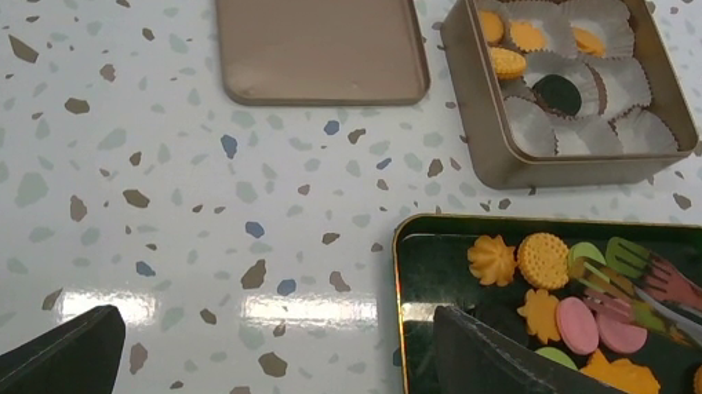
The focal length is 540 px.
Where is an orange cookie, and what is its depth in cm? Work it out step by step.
Position in the image: (539, 306)
Opposite edges: (536, 290), (540, 340)
Size in the image = sqrt((540 - 536)^2 + (340 - 290)^2) = 50 px
Actual size: about 3.8 cm
Depth = focal length * actual size / size in the image = 540 * 3.8 / 50 = 41.0 cm
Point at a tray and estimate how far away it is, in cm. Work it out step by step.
Position in the image: (316, 13)
Opposite edges: (217, 17), (415, 17)
Size in the image = 415 - 217 = 198 px
Actual size: about 18.8 cm
Depth = focal length * actual size / size in the image = 540 * 18.8 / 198 = 51.3 cm
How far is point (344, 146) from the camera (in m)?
0.453
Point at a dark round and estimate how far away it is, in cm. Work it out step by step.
Position in the image: (559, 92)
Opposite edges: (542, 78), (577, 113)
Size in the image = sqrt((577 - 542)^2 + (113 - 78)^2) = 49 px
Actual size: about 4.6 cm
Depth = focal length * actual size / size in the image = 540 * 4.6 / 49 = 50.7 cm
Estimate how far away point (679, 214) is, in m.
0.497
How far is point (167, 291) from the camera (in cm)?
38.6
